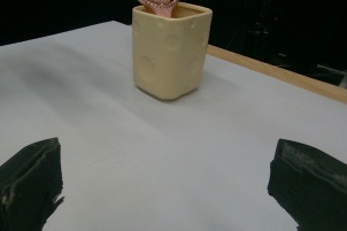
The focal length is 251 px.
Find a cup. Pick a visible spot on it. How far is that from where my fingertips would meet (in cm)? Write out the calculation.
Where the fingertips would meet: at (159, 152), depth ≈ 11.2 cm
Cup: at (171, 48), depth ≈ 29.6 cm
Ahead = object depth - fingertip depth = 29.6 - 11.2 = 18.4 cm
Right of the fingertips ≈ 2.9 cm
Down from the fingertips ≈ -11.2 cm
Straight-line distance = sqrt(ahead^2 + right^2 + down^2) = sqrt(18.4^2 + 2.9^2 + (-11.2)^2) = 21.7 cm
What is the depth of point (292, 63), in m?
1.678
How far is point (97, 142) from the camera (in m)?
0.280
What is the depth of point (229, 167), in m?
0.252
